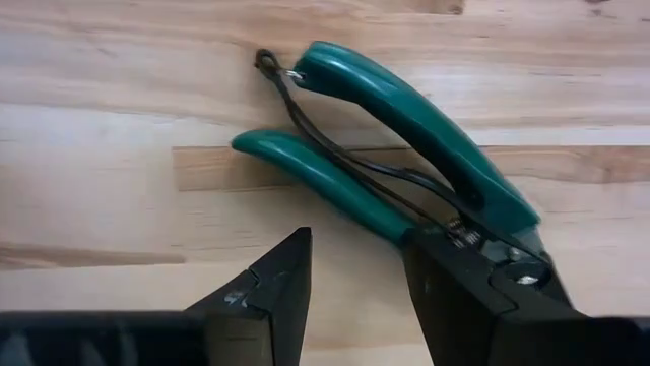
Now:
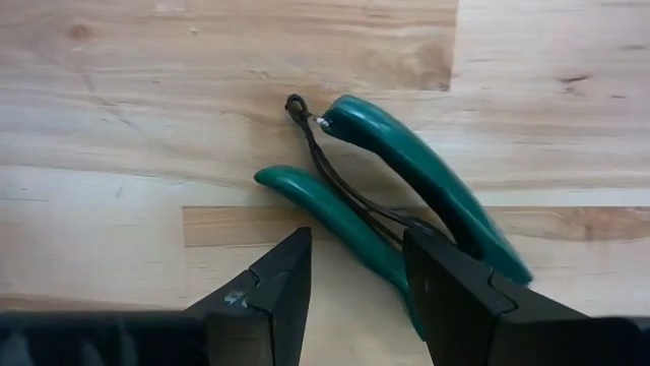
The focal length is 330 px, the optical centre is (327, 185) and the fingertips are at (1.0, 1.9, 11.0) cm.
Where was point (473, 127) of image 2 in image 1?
[486, 56]
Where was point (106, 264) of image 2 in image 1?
[94, 211]
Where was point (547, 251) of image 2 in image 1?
[562, 194]
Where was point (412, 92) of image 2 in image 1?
[421, 15]
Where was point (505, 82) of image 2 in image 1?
[524, 4]
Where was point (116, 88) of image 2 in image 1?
[90, 12]
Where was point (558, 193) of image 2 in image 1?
[576, 131]
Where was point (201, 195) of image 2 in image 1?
[191, 134]
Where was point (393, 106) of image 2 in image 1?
[398, 32]
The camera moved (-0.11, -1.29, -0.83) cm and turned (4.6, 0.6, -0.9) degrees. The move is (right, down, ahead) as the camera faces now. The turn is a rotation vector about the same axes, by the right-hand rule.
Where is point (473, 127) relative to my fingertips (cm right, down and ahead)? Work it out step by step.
In image 1: (486, 56)
Lens distortion: small
Without the rotation = (486, 56) rotated by (-4.6, -0.6, 0.9) degrees = (479, 89)
Disparity in y = 89 - 127 = -38 px
Pixels from centre = 89 - 185 = -96 px
Depth = (focal length * move down - pixels from centre * move ahead) / disparity = (330 * (-1.29) - (-96) * (-0.83)) / (-38) = (-425.7 - 79.68) / (-38) = -505.38 / (-38) = 13.3 cm
Right of the camera = (x - centre x) * depth / focal length = (473 - 327) * 13.3 / 330 = 5.9 cm
Down from the camera = (y - centre y) * depth / focal length = (127 - 185) * 13.3 / 330 = -2.3 cm
From the fingertips = (right, down, depth) - fingertips = (5.9, -2.3, 13.3) - (1.0, 1.9, 11.0) = (4.9, -4.2, 2.3) cm
If I closed now, would that point be between the fingertips? no
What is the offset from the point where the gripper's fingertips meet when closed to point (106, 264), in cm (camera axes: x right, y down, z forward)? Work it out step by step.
In image 1: (94, 211)
Lens distortion: small
Without the rotation = (94, 211) rotated by (-4.6, -0.6, 0.9) degrees = (86, 234)
Disparity in y = 234 - 264 = -30 px
Pixels from centre = 234 - 185 = 49 px
Depth = (focal length * move down - pixels from centre * move ahead) / disparity = (330 * (-1.29) - 49 * (-0.83)) / (-30) = (-425.7 - (-40.67)) / (-30) = -385.03 / (-30) = 12.8 cm
Right of the camera = (x - centre x) * depth / focal length = (106 - 327) * 12.8 / 330 = -8.6 cm
Down from the camera = (y - centre y) * depth / focal length = (264 - 185) * 12.8 / 330 = 3.1 cm
From the fingertips = (right, down, depth) - fingertips = (-8.6, 3.1, 12.8) - (1.0, 1.9, 11.0) = (-9.6, 1.2, 1.8) cm
If I closed now, would that point be between the fingertips? no
